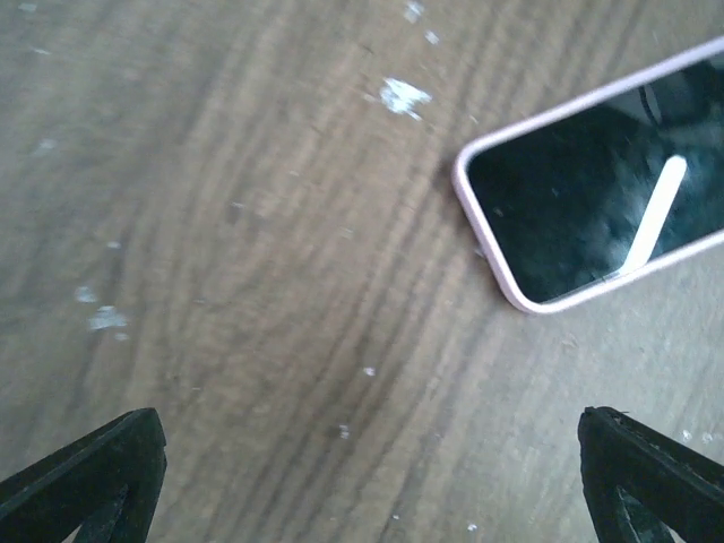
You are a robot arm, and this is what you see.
Tell me the sideways distance I'd have to cover to line up with the soft pink silicone phone case at x=496, y=257.
(A) left 50 millimeters
(B) right 50 millimeters
=> B
depth of the soft pink silicone phone case at x=496, y=257
(A) 332 millimeters
(B) 629 millimeters
(C) 1193 millimeters
(D) 175 millimeters
=> D
In the eye-in-hand camera, how far vertically is the soft pink silicone phone case at x=496, y=257 from the gripper's approach line? [mm]
=> Up 4 millimeters.
